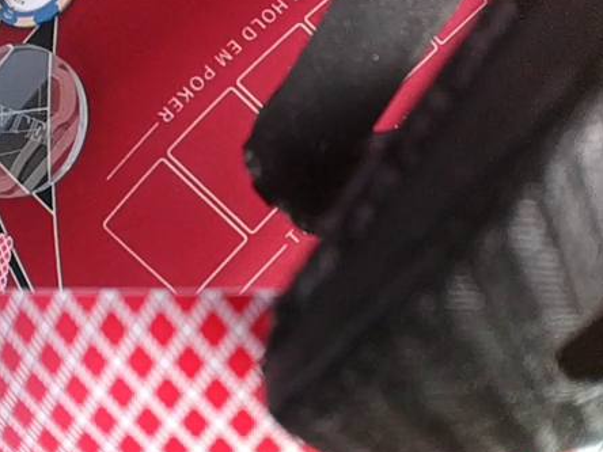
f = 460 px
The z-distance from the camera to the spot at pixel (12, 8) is 14.5 centimeters.
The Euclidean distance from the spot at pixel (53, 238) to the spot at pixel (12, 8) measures 9.6 centimeters.
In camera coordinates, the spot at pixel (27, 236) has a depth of 16.1 centimeters.
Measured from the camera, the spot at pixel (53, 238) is 16.3 centimeters away.
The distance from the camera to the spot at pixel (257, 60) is 16.8 centimeters.
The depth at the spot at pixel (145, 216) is 16.8 centimeters.
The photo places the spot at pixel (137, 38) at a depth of 15.9 centimeters.
